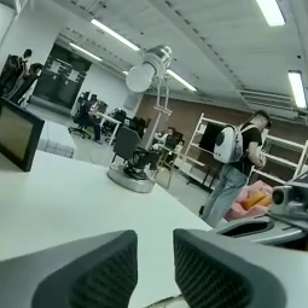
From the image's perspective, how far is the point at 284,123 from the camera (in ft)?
12.44

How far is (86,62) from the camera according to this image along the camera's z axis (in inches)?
160.90

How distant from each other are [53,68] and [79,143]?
213.0 cm

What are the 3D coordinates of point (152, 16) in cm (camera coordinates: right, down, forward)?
(-1.8, -244.5, 271.0)

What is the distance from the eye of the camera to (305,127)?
11.502ft

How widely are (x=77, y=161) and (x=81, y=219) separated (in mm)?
281

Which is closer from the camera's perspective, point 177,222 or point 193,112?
point 177,222

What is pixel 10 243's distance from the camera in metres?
0.16

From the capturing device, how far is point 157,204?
47.9 centimetres

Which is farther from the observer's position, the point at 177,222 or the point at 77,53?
the point at 77,53

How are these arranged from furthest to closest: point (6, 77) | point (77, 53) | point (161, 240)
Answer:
point (77, 53), point (6, 77), point (161, 240)

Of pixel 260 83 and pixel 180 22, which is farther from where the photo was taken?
pixel 260 83

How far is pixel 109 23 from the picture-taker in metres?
3.44

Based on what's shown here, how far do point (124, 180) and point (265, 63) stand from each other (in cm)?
346.0

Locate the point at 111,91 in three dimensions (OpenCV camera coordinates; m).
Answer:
(-1.043, -1.536, 4.223)

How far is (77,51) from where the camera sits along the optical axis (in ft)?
12.94

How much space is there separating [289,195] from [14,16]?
192.7cm

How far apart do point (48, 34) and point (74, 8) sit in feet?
3.42

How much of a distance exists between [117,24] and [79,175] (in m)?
4.17

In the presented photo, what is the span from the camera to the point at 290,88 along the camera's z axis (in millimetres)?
3010

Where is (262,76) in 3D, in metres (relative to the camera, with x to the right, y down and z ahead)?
(2.200, -1.519, 3.142)

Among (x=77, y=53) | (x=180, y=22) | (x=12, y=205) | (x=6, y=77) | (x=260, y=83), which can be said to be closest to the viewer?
(x=12, y=205)

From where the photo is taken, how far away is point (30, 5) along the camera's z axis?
9.475 feet
